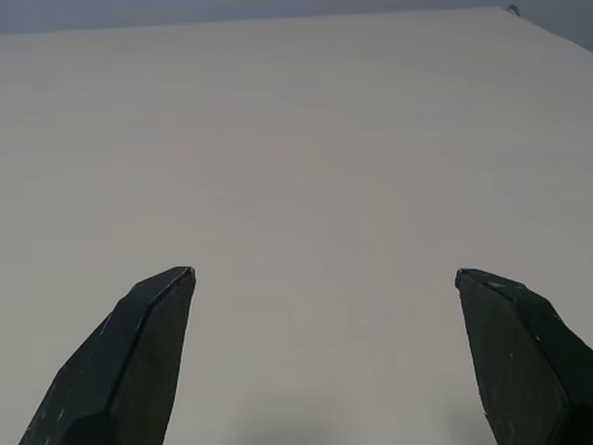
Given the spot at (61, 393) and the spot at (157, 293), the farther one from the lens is the spot at (157, 293).
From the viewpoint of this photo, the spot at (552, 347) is 0.087 meters away.
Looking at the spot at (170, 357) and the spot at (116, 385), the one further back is the spot at (170, 357).
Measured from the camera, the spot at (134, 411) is 0.082 meters away.
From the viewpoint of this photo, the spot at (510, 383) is 0.095 meters away.
